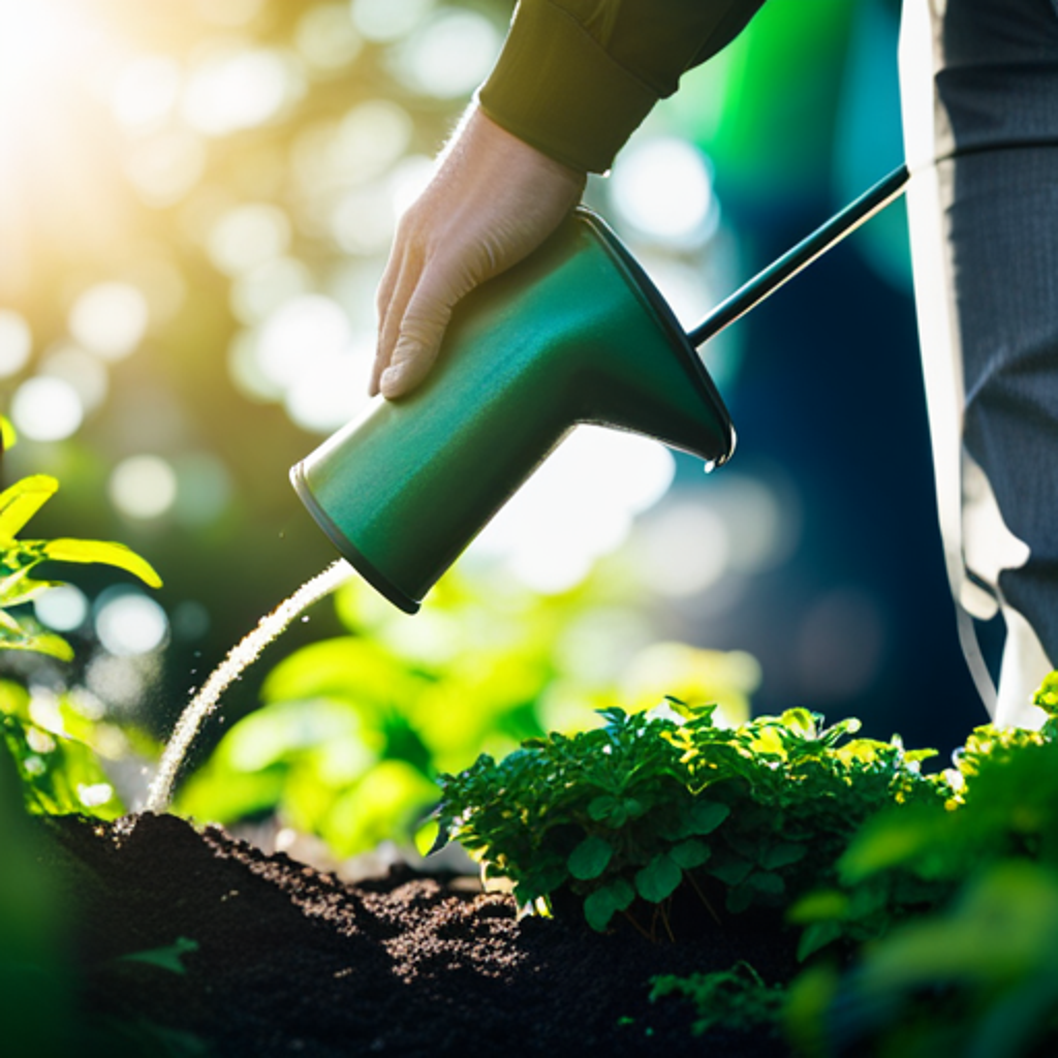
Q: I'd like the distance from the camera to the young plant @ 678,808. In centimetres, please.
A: 93.7 cm
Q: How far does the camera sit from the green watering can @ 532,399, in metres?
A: 0.972 m
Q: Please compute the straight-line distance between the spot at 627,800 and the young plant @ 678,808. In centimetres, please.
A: 4.0 cm
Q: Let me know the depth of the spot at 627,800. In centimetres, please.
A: 91.2 cm
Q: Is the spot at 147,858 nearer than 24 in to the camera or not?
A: No
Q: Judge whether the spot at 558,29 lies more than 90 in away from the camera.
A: No
